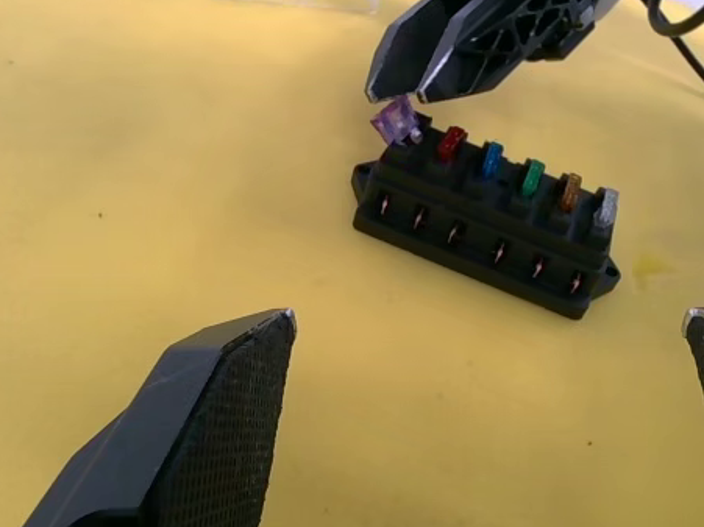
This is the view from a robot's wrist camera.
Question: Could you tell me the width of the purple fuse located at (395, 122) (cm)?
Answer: 1.5 cm

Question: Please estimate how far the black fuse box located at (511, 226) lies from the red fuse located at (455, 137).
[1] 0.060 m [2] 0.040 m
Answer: 2

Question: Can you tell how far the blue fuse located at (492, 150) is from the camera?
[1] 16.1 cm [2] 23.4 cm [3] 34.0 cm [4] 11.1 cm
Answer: 2

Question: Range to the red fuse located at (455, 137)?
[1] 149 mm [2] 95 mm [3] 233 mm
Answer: 3

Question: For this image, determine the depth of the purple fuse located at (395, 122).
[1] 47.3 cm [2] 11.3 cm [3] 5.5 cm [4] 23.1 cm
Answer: 4

